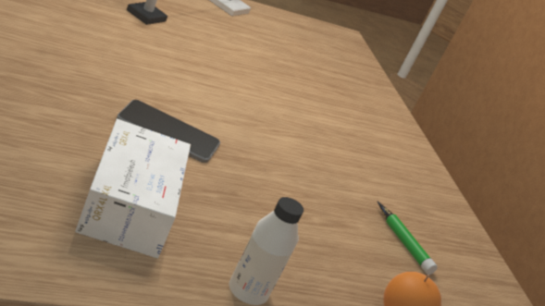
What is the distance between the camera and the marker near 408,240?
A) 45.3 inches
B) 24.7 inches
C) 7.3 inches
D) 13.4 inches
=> A)
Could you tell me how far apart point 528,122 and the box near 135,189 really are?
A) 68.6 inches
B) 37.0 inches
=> B)
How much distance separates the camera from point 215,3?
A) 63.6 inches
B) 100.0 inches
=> A)
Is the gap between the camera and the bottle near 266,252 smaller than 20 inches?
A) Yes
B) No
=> B)
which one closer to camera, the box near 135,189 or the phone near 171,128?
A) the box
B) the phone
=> A)
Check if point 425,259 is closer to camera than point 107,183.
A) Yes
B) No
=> B)
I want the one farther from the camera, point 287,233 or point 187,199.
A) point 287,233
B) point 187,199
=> B)
